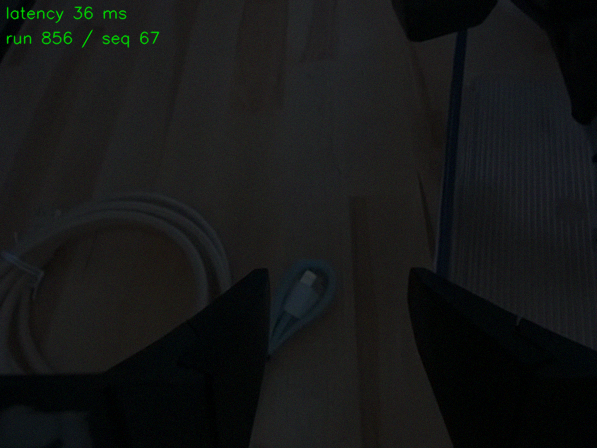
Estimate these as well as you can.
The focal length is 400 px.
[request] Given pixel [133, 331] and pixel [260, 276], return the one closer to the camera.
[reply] Pixel [260, 276]
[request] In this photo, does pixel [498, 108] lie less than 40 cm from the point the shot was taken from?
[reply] Yes
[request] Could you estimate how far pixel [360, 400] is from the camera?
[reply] 18.8 cm
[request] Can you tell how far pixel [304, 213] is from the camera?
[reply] 24.4 cm
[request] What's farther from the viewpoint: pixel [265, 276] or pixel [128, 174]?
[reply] Pixel [128, 174]
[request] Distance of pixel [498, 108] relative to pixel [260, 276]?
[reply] 22.6 cm
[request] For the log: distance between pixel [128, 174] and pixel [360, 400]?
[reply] 20.9 cm
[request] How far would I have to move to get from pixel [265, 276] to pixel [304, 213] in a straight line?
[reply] 14.2 cm
